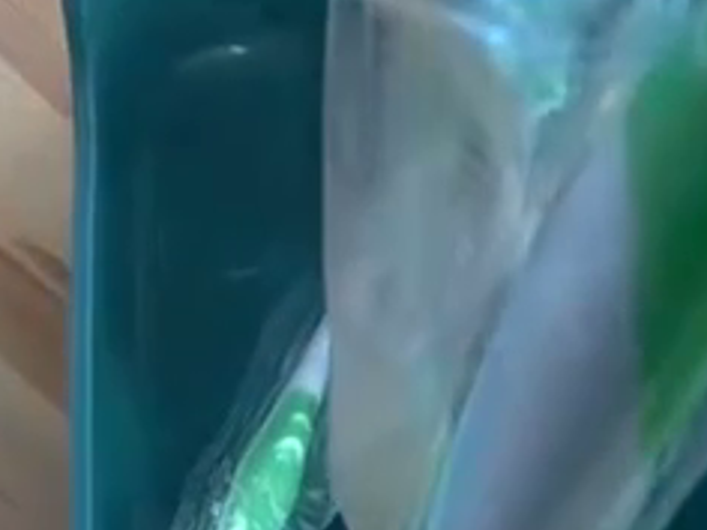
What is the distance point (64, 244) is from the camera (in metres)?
0.191

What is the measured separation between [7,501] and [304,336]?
0.067m

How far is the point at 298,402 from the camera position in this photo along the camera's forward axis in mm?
172

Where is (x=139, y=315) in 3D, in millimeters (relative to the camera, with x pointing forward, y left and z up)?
(192, 43, -10)

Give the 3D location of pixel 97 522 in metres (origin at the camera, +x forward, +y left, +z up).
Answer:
(0.151, 0.041, -0.041)

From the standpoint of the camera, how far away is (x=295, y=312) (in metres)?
0.199

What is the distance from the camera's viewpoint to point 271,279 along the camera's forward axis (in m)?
0.200

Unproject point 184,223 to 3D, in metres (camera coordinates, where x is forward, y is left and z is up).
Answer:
(0.196, 0.034, 0.008)

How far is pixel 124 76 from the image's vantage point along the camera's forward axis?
0.180 m

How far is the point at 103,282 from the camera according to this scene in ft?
0.608

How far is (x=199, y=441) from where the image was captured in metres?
0.194

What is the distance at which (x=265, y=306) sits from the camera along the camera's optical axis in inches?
7.85

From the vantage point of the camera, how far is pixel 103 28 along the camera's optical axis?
14.7 cm
